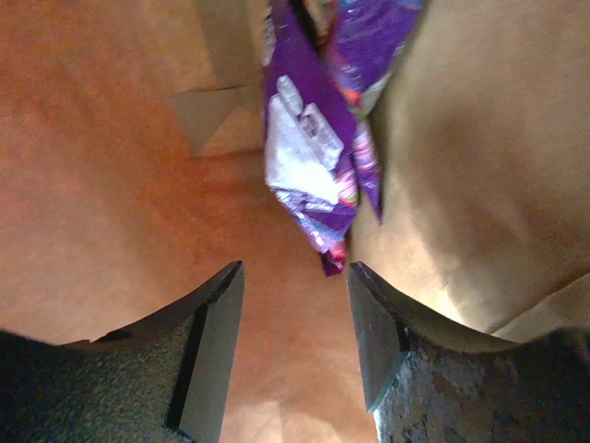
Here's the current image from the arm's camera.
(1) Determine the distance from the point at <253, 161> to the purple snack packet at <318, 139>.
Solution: Approx. 15.9 centimeters
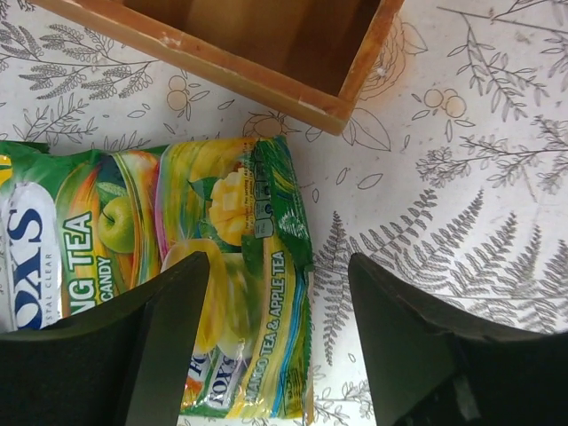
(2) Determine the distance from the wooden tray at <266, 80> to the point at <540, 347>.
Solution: Approx. 10.2 centimeters
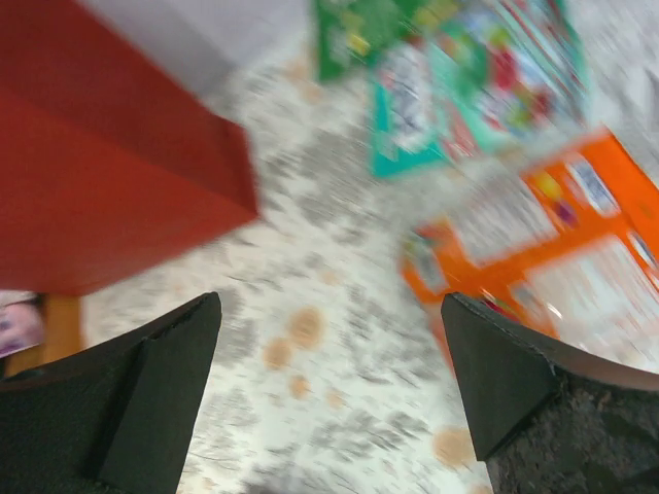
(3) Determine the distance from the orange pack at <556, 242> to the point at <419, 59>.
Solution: Approx. 19.9 centimeters
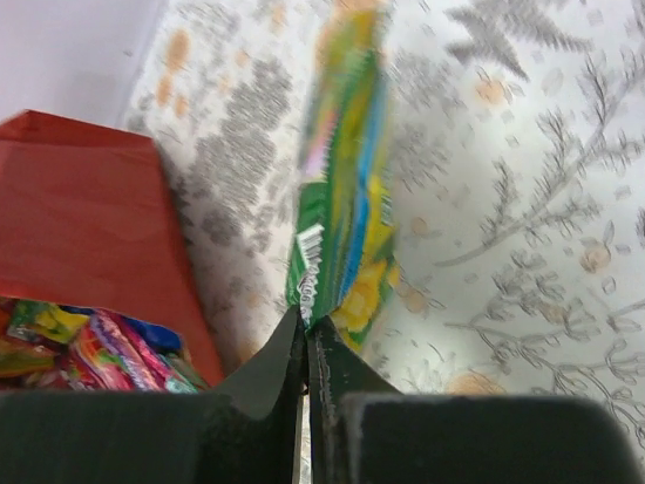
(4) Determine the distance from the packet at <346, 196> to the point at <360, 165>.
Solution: Approx. 1.2 centimeters
